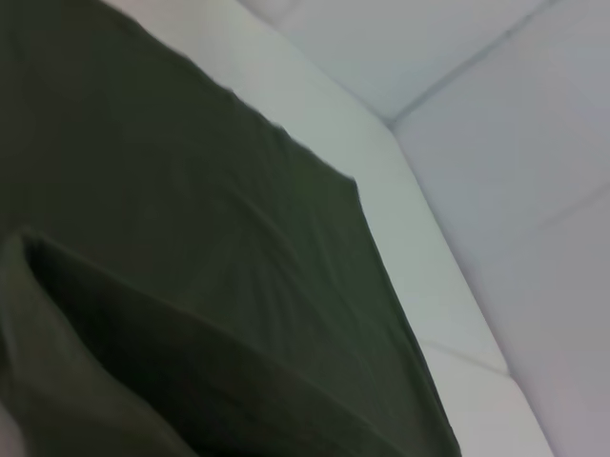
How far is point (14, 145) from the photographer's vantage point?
0.356 meters

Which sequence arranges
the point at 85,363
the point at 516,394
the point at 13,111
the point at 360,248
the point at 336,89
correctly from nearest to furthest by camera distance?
the point at 85,363 < the point at 13,111 < the point at 360,248 < the point at 516,394 < the point at 336,89

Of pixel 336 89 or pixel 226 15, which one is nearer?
pixel 226 15

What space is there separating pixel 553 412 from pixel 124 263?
728 mm

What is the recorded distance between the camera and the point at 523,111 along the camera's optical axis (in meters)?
1.032

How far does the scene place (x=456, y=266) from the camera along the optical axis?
1008 millimetres

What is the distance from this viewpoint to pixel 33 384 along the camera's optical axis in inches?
10.71

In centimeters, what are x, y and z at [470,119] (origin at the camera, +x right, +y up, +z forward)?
(32.1, 21.2, 109.4)

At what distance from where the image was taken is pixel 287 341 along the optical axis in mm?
461

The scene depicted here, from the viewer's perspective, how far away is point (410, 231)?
91.0 centimetres

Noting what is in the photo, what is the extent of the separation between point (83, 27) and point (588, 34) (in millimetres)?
853

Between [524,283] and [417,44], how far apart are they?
1.519ft

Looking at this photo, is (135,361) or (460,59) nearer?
(135,361)

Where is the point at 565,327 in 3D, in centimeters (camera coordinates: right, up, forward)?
(40.1, -14.3, 88.3)

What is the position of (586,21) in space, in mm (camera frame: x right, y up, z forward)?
(492, 362, 1002)

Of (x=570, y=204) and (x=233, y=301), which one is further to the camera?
(x=570, y=204)

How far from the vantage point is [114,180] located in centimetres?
41.1

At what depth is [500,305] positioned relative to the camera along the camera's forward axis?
3.139 ft

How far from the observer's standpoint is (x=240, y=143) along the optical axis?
23.80 inches

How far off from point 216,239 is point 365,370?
0.188 metres

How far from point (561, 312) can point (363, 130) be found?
44.0 centimetres

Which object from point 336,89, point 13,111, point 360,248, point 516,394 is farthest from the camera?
point 336,89

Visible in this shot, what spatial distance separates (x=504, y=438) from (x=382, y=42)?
680 millimetres
